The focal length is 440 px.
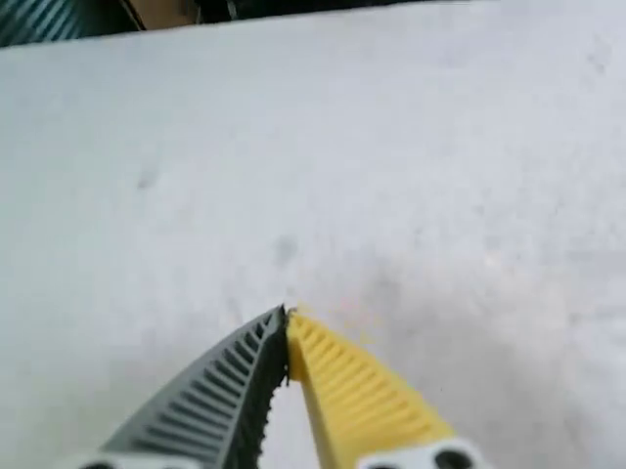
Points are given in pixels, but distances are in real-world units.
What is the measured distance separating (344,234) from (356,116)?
0.107 meters

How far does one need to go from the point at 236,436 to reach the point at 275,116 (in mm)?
285

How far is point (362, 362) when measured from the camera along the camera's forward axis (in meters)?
0.095

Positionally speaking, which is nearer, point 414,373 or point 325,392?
point 325,392

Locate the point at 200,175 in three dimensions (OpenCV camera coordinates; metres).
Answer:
(-0.079, -0.041, 0.306)

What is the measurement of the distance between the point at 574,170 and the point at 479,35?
0.161m

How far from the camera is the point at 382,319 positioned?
0.232m

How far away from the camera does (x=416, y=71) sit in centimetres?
35.3

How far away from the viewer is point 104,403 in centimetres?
21.8

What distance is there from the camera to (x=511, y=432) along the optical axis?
197mm

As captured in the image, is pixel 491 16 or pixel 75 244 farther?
pixel 491 16

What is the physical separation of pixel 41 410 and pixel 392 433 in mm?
211

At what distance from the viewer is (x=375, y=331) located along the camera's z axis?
0.750 ft

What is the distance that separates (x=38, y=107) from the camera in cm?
37.5

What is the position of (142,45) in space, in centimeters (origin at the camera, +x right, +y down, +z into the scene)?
(-16.3, -17.9, 42.1)

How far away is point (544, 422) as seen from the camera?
0.649 ft

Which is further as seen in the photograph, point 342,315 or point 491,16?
point 491,16

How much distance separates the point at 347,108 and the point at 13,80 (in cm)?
31.4

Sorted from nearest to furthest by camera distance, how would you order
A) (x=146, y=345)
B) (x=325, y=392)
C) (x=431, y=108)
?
(x=325, y=392) → (x=146, y=345) → (x=431, y=108)

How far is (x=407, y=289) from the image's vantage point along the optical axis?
9.47 inches

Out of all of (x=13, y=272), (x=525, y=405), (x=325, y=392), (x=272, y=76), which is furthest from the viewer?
(x=272, y=76)

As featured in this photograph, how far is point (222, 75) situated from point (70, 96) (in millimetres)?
133

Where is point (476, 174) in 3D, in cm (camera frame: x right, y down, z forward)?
(10.4, -3.8, 28.3)
